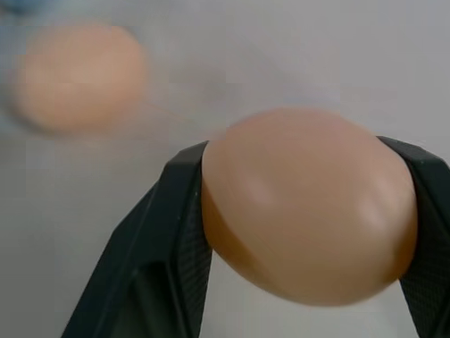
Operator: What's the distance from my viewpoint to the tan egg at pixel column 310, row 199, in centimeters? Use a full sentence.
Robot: The distance from the camera to the tan egg at pixel column 310, row 199 is 6.7 centimeters.
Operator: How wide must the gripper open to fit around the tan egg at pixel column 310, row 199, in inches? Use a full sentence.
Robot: The real-world width of the tan egg at pixel column 310, row 199 is close to 1.7 inches.
